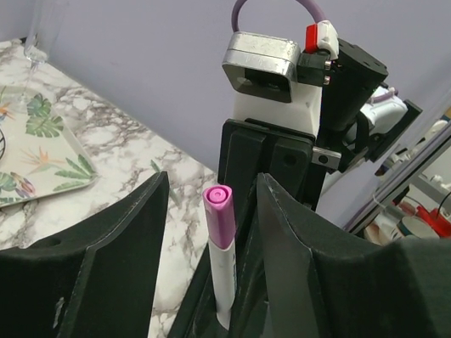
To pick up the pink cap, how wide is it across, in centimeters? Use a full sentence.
The breadth of the pink cap is about 1.2cm.
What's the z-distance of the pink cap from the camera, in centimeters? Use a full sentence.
Seen from the camera, the pink cap lies at a depth of 13.8cm.
